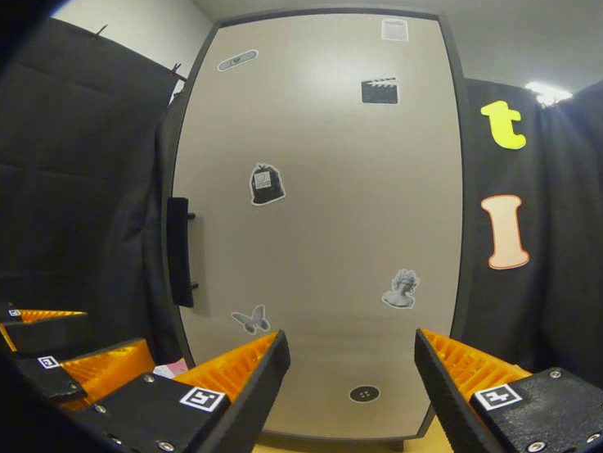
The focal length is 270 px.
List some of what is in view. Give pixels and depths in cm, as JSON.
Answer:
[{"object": "handle", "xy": [178, 251], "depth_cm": 29.8}]

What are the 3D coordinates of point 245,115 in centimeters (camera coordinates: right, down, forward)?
(-7.9, -16.0, 31.2)

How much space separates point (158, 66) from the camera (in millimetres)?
1097

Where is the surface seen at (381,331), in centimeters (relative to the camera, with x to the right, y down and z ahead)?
(9.4, 15.0, 29.2)

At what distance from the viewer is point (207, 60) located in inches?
12.69

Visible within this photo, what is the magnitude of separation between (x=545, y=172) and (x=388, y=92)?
81.8 centimetres

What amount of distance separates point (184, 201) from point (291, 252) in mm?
148

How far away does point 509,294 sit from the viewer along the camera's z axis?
0.708m

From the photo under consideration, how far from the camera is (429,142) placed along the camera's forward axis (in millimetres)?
266

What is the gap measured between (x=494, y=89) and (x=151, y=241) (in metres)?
1.775

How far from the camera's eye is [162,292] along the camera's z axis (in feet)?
3.252

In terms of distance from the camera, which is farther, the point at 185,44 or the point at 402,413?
the point at 185,44

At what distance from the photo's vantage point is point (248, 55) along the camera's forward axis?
31.0 centimetres

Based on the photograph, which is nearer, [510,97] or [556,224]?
[556,224]

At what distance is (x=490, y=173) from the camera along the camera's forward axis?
0.882m

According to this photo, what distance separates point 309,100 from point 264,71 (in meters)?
0.091

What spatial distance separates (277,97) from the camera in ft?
0.995

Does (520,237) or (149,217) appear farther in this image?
(149,217)
